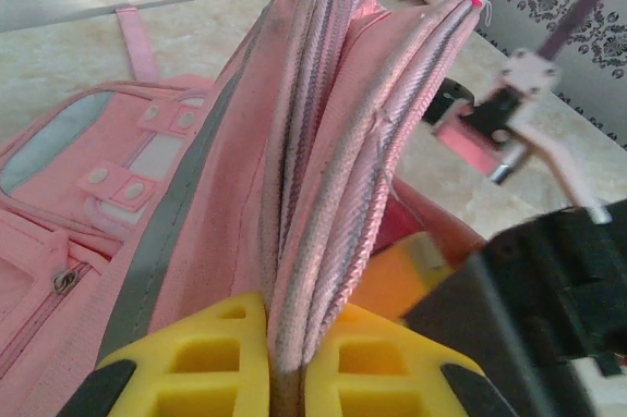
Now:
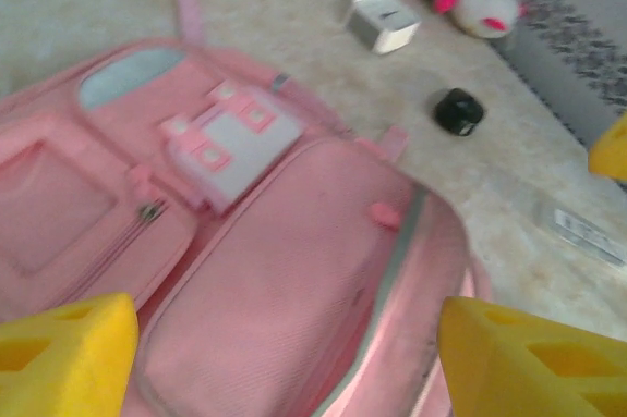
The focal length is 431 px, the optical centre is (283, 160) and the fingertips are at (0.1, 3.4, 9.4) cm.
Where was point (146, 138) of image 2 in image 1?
[67, 200]
